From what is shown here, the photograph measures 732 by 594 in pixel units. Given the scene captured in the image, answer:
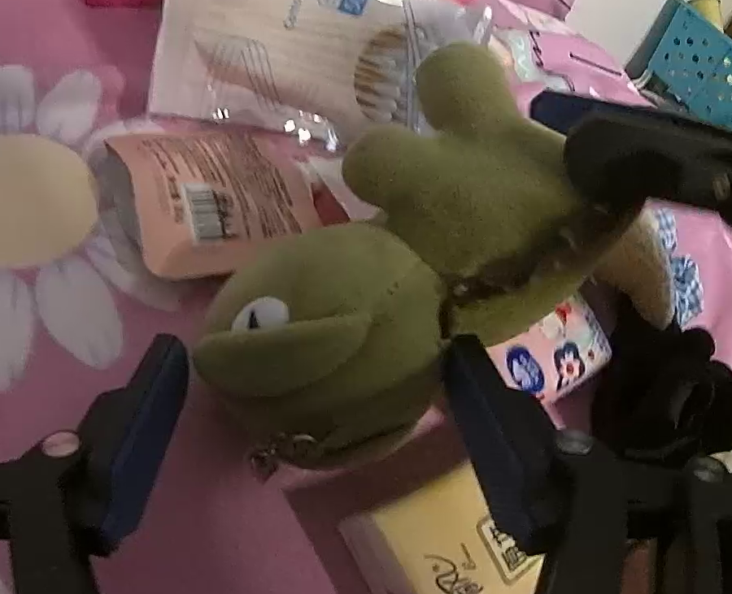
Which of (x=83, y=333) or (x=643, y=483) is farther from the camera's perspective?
(x=83, y=333)

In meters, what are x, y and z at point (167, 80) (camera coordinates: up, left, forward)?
(0.086, 0.079, 0.177)

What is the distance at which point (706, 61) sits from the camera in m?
0.709

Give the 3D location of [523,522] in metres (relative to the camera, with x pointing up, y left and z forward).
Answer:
(-0.038, -0.026, 0.075)

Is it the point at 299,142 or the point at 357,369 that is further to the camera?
the point at 299,142

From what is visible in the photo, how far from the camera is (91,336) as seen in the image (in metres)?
0.139

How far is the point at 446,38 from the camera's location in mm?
186

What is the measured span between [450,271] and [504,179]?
2.5 centimetres

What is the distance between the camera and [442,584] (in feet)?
0.356

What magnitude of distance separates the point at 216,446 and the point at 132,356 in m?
0.038

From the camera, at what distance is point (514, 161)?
11.6 cm

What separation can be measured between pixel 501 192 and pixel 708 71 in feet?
3.096

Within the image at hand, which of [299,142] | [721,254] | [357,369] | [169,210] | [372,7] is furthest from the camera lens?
[721,254]

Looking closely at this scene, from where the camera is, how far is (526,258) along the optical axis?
114mm

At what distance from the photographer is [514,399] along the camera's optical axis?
0.310ft

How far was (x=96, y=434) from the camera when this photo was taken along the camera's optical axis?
7.7cm

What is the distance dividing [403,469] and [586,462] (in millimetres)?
91

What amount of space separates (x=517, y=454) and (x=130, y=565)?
0.105 metres

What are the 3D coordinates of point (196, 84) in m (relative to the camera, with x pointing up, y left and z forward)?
(0.085, 0.069, 0.182)

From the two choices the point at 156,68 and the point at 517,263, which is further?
the point at 156,68

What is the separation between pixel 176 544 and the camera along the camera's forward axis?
0.400 feet

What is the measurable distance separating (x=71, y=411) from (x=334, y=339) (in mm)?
85

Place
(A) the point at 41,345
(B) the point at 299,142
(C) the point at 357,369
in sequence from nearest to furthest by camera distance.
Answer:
(C) the point at 357,369
(A) the point at 41,345
(B) the point at 299,142
